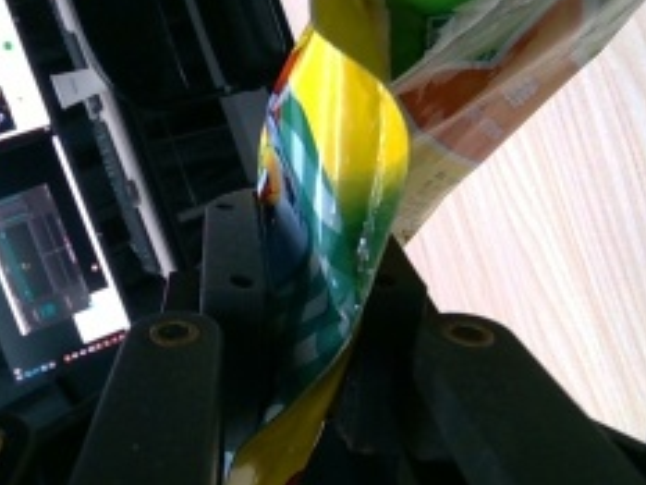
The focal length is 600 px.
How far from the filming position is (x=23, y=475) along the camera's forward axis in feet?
0.184

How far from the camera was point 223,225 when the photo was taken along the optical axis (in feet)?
0.341

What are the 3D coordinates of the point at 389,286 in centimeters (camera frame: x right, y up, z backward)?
(1.0, -0.7, -9.2)

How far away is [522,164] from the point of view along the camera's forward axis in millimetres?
360

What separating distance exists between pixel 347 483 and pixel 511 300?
1334 mm

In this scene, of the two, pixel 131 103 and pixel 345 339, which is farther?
pixel 131 103

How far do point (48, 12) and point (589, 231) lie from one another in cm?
170.0

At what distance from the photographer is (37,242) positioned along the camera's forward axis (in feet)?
5.321

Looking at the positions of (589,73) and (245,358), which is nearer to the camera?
(245,358)

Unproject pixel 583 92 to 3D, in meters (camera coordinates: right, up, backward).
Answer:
(0.122, 0.071, -0.304)

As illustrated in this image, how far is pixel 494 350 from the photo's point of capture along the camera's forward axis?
0.079 metres

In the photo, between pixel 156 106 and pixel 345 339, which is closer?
pixel 345 339

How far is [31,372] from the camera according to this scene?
5.419ft

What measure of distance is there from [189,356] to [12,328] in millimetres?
1804

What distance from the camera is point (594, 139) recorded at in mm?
309

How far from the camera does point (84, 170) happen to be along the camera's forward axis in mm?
1695

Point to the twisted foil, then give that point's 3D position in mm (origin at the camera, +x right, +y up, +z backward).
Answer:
(311, 328), at (-2, -12, -87)

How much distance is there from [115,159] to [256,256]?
149.3cm
